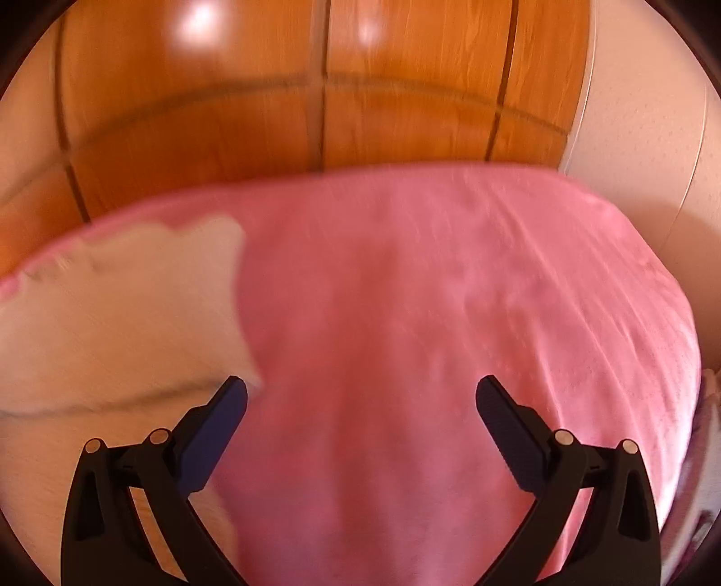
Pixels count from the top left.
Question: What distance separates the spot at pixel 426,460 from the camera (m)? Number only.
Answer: 0.126

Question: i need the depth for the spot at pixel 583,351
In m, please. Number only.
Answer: 0.177

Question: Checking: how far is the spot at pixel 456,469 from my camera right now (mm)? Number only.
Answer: 122

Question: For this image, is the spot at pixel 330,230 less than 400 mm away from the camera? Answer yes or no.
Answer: yes

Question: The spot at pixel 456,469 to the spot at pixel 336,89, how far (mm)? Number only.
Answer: 440

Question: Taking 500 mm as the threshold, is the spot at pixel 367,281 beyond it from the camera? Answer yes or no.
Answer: no

